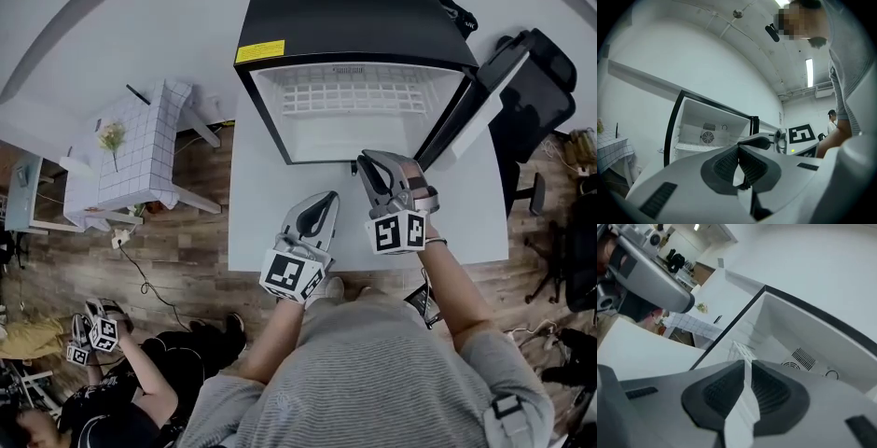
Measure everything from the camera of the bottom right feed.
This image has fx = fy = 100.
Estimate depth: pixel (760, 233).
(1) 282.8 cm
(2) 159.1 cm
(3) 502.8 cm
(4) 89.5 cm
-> 2
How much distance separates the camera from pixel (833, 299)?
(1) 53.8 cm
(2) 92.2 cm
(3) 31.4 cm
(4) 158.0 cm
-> 1
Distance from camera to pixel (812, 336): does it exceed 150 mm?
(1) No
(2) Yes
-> 2
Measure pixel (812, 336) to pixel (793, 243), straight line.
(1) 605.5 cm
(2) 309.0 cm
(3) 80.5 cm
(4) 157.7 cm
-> 4
